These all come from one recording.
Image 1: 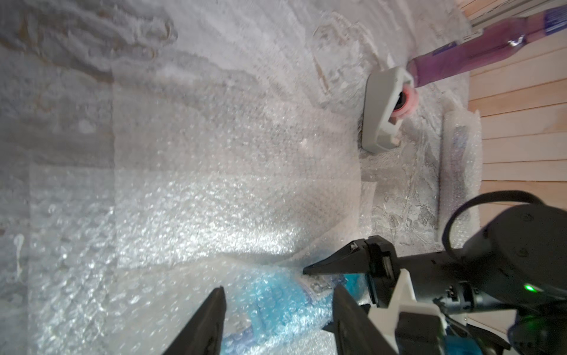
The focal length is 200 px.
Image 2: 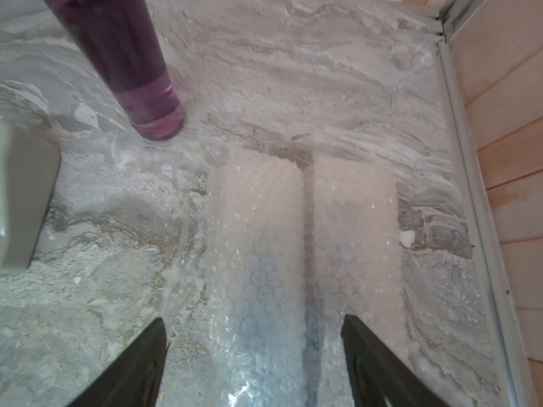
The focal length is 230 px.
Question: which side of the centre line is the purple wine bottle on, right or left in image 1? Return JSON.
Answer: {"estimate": "right"}

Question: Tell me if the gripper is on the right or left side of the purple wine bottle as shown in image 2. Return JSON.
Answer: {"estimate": "right"}

